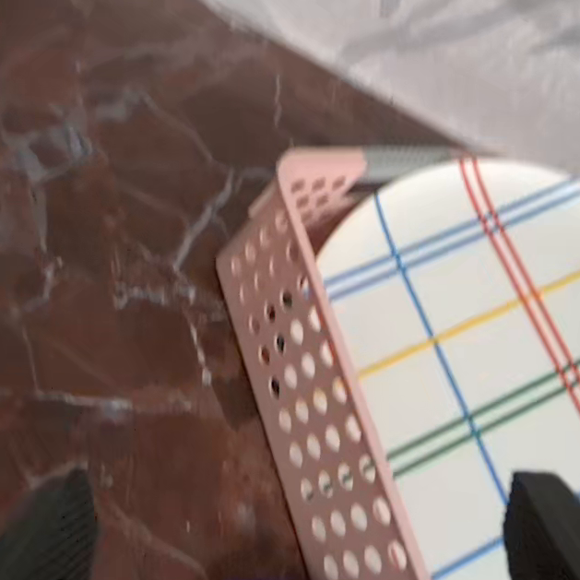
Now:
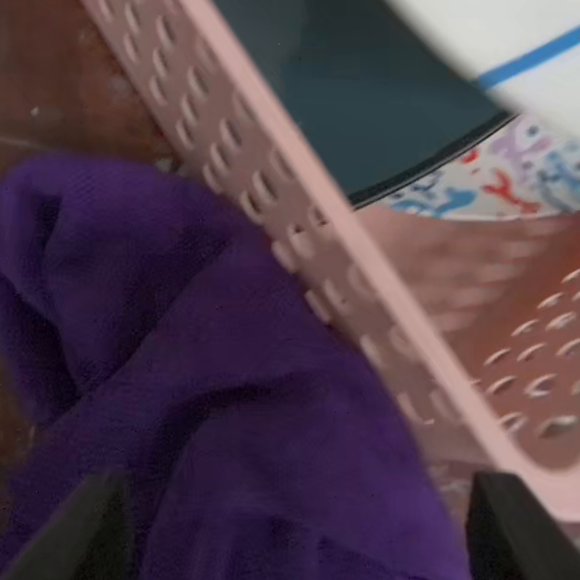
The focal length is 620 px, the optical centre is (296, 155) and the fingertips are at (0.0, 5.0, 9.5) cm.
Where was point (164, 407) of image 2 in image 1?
out of view
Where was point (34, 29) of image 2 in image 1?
[197, 454]
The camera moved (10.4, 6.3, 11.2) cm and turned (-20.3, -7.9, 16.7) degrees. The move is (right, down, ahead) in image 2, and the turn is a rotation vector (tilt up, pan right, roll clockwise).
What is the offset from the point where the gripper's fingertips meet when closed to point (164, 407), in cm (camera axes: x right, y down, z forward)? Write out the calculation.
Match in image 1: out of view, so can't triangulate
Depth ≈ 14.7 cm
Right of the camera ≈ -3.1 cm
Down from the camera ≈ 5.6 cm
From the fingertips = (right, down, depth) − fingertips = (-3.1, 5.6, 14.7) − (0.0, 5.0, 9.5) = (-3.1, 0.6, 5.2) cm
Between the fingers? no
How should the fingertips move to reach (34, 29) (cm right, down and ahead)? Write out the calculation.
Match in image 1: (197, 454)
Lens distortion: small
Corrected for the turn = (197, 454) rotated by (20.3, 7.9, -16.7) degrees = (339, 218)
Parallax in x = 339 − 34 = 305 px
Pixels from centre = 339 − 296 = 43 px
Depth = (focal length × move right − pixels from centre × move ahead) / parallax = (620 × 10.4 − 43 × 11.2) / 305 = (6448 − 481.6) / 305 = 5966.4 / 305 = 19.6 cm
Right of the camera ≈ -8.3 cm
Down from the camera ≈ -3.7 cm
From the fingertips = (right, down, depth) − fingertips = (-8.3, -3.7, 19.6) − (0.0, 5.0, 9.5) = (-8.3, -8.7, 10.1) cm
Between the fingers? no
